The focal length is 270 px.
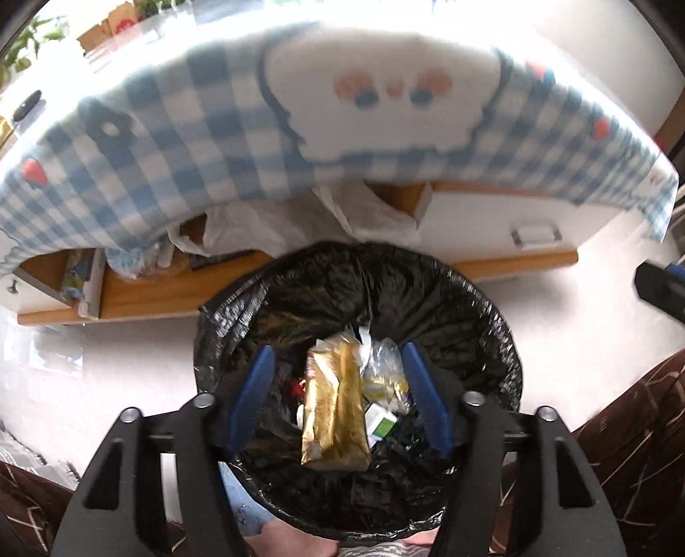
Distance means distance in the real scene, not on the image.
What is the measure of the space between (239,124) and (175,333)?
49.1 cm

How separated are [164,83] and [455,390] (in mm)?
158

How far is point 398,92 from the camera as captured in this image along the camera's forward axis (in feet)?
0.304

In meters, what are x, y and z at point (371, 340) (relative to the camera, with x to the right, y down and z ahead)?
(0.046, 0.096, 0.408)

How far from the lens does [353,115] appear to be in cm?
10.3

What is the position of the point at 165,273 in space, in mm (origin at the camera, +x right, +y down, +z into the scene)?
(-255, -8, 328)

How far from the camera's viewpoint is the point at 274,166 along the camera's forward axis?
126 millimetres

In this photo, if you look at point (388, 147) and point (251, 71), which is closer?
point (251, 71)

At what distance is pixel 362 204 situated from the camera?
267 mm

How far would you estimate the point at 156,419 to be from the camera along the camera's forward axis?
2.51 inches

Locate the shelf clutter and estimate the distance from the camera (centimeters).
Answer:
(134, 263), 28.8 centimeters

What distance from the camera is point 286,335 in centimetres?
30.0

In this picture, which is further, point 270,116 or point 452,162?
point 452,162

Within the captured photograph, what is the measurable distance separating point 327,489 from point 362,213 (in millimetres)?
293

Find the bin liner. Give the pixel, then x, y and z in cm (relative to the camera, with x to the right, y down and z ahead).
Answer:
(493, 328), at (14.9, 4.8, 23.1)

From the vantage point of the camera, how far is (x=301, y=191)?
0.502ft

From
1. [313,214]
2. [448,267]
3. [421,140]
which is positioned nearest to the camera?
[421,140]

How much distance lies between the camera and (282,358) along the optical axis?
1.121 feet

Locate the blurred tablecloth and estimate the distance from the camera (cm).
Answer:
(208, 140), 10.0 cm

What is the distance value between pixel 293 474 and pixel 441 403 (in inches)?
8.80
